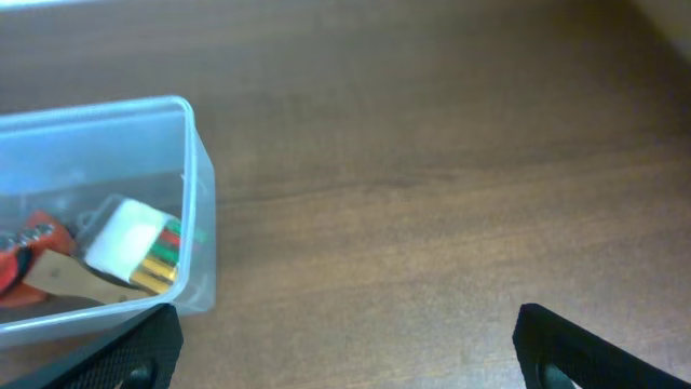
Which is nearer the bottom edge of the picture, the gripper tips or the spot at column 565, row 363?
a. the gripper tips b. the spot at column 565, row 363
b. the spot at column 565, row 363
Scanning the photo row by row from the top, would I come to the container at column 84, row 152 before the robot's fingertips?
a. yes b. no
a. yes
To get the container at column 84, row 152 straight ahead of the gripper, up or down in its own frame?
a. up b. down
b. down
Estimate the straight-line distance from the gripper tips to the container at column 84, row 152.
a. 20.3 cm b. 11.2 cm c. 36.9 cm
c. 36.9 cm
